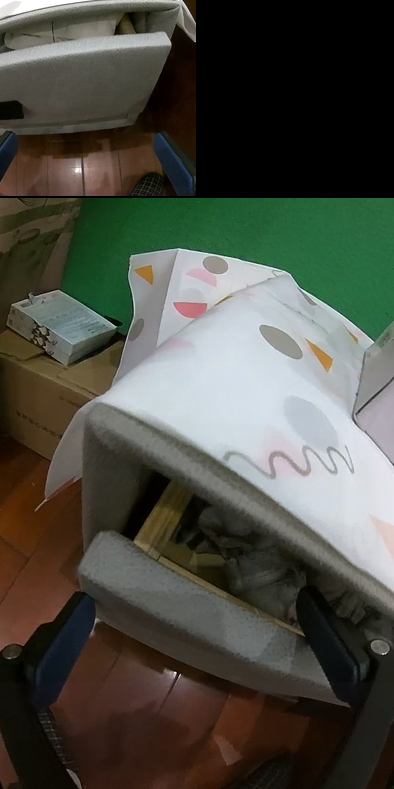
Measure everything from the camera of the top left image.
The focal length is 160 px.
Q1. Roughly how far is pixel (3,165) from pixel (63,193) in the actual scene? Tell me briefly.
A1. Looks like 17.7 inches.

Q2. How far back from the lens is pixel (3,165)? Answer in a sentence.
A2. Pixel (3,165) sits about 3.2 inches away.

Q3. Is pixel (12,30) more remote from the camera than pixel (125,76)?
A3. No.

